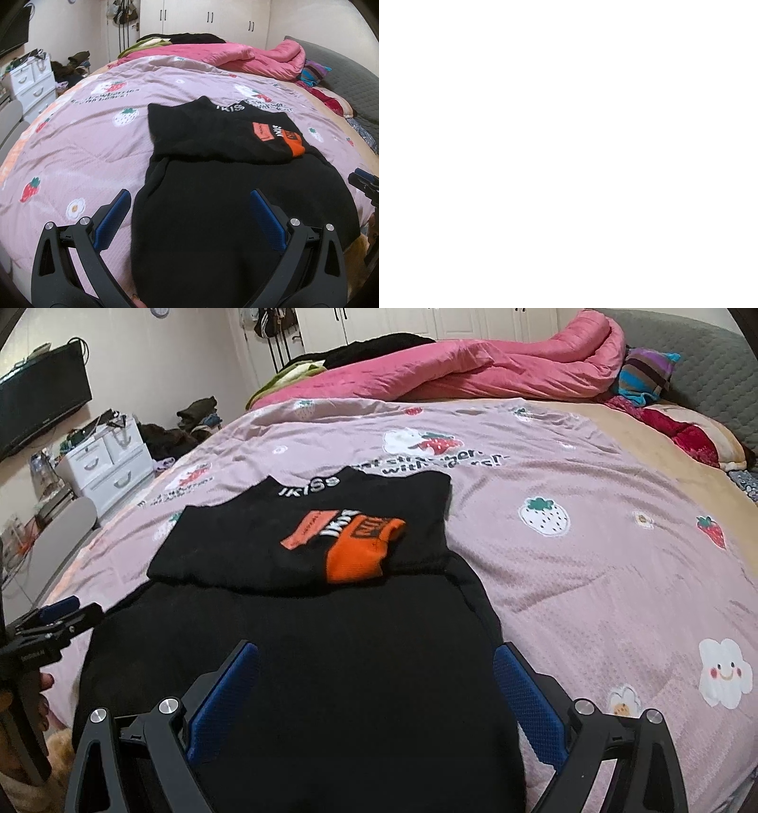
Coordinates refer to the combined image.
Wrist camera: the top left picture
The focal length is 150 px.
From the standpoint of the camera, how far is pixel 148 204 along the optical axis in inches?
5.77

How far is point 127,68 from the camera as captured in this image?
56.7 cm

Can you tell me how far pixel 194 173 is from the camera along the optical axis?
0.204 m

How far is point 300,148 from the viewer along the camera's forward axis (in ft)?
0.838

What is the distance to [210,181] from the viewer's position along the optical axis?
0.191m

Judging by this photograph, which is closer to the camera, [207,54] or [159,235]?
[159,235]

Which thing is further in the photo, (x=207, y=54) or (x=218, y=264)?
(x=207, y=54)

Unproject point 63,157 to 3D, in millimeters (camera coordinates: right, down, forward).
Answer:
(-249, 12, 210)

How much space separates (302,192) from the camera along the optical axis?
177mm

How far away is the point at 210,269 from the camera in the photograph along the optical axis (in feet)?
0.360

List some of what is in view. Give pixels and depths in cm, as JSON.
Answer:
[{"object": "black garment", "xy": [237, 213], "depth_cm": 15.6}, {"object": "strawberry-print quilt", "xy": [83, 147], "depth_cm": 23.4}]

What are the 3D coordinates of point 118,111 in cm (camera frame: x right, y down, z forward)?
(-18.1, -10.0, 32.9)

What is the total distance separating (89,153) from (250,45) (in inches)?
120.43

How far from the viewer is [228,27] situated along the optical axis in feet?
6.020

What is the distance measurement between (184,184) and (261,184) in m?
0.112

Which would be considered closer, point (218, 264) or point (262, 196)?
point (262, 196)

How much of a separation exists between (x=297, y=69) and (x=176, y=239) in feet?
5.349

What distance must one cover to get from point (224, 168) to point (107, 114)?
302 millimetres
